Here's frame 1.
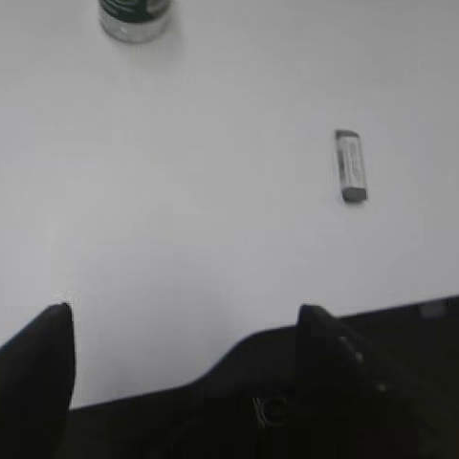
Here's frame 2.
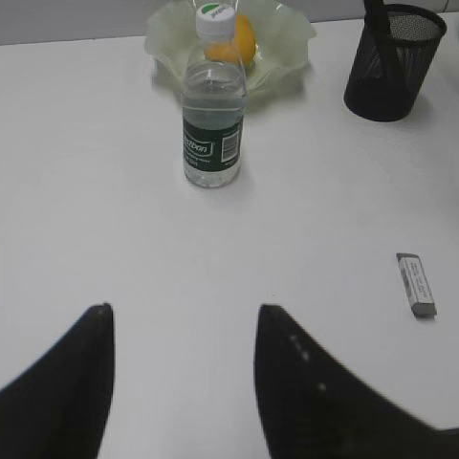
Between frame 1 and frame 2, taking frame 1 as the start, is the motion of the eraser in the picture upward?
No
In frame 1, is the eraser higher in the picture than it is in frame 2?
Yes
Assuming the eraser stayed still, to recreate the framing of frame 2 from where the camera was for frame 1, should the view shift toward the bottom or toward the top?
Toward the top
